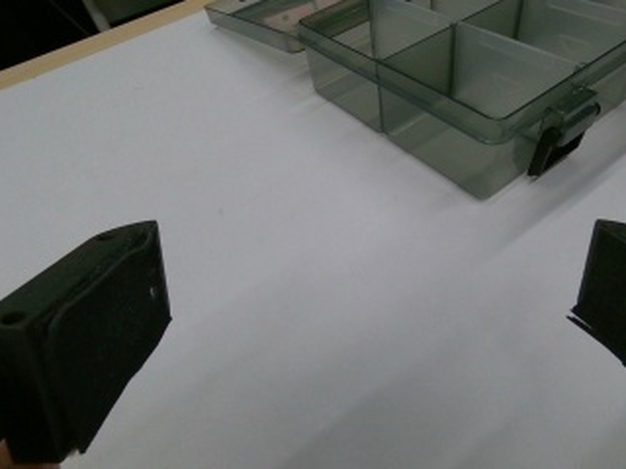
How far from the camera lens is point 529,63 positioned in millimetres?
171

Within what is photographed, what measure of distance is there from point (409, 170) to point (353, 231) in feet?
0.141

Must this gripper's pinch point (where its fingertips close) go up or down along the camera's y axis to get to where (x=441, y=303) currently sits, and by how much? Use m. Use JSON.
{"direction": "down", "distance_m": 0.023}

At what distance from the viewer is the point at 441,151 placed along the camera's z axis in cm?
17.9

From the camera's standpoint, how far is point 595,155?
7.06 inches

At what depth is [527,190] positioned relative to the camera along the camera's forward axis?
0.569ft

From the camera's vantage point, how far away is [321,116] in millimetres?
233

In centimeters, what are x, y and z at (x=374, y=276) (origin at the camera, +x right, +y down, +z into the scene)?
(2.4, 1.6, 16.0)

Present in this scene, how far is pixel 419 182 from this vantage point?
0.188 meters

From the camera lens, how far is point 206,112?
10.07 inches

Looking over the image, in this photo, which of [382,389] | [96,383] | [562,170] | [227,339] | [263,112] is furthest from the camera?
[263,112]

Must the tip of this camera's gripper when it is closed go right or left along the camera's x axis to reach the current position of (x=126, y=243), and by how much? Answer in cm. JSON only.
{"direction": "left", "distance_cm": 5.3}

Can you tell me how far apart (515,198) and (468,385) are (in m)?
0.085

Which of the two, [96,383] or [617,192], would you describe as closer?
[96,383]

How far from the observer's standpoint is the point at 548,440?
0.375 feet

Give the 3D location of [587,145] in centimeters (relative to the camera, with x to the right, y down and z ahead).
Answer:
(12.5, -4.1, 18.4)

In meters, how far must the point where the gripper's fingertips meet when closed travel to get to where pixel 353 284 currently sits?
0.052

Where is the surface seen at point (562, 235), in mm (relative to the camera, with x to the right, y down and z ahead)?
(96, 0, 156)

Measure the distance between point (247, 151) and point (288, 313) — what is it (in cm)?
10.2

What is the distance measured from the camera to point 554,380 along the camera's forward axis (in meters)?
0.124

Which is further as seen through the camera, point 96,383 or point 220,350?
point 220,350

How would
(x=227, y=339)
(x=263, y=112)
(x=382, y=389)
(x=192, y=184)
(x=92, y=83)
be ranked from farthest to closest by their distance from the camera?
(x=92, y=83), (x=263, y=112), (x=192, y=184), (x=227, y=339), (x=382, y=389)

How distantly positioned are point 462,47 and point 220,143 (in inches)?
5.20

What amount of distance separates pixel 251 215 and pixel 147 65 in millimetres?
185

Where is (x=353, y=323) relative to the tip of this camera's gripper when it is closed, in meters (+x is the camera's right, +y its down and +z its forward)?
(-0.003, 0.030, 0.039)

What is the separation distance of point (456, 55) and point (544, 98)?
6.7cm

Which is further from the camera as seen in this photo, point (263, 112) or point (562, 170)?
point (263, 112)
